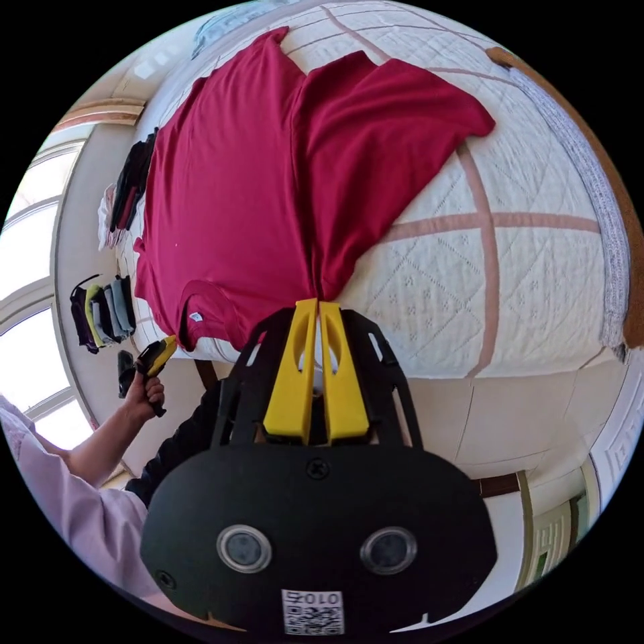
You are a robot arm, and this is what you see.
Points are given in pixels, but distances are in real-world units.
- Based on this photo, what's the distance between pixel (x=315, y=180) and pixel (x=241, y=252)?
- roughly 212 mm
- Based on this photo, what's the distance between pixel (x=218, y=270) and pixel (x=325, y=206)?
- roughly 297 mm
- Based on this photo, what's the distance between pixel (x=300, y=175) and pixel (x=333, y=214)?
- roughly 93 mm
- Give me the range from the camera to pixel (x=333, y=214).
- 256 mm.
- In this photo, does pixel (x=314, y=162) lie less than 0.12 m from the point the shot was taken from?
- No.
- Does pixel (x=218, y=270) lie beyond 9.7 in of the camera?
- Yes.
